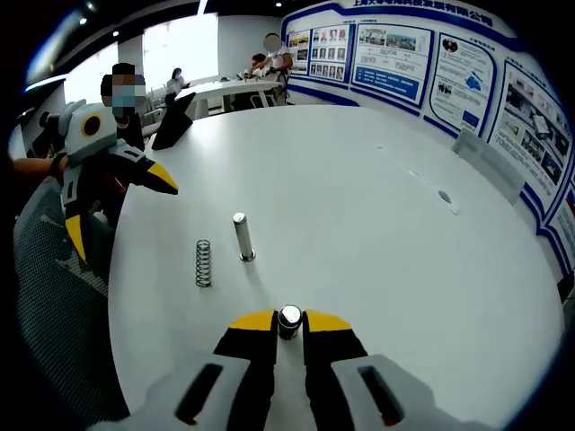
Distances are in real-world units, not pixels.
distance between the spot at pixel (410,281) and the spot at pixel (264,133): 45 cm.
loose spring pixel: (204,262)
